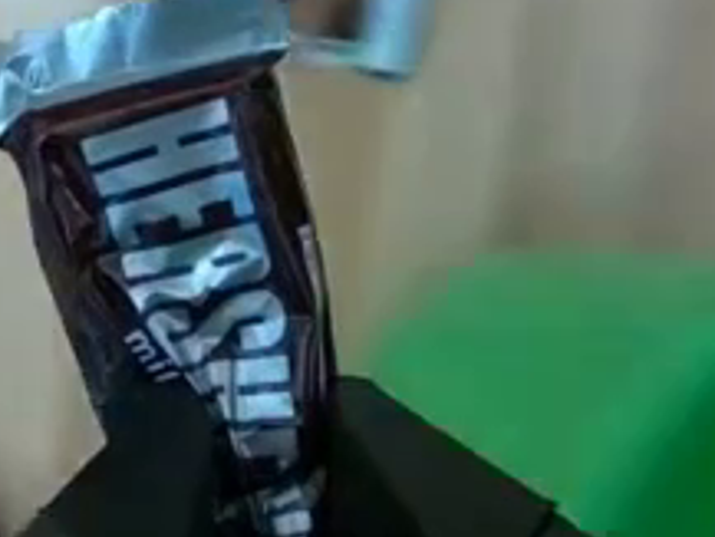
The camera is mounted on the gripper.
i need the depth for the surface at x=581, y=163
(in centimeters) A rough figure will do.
35 centimeters
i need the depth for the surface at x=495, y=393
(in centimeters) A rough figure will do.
25 centimeters
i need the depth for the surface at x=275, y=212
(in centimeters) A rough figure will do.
10 centimeters
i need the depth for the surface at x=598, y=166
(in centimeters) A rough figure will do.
35 centimeters
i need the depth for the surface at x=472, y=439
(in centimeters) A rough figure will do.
24 centimeters
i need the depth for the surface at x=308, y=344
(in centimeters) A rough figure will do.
10 centimeters
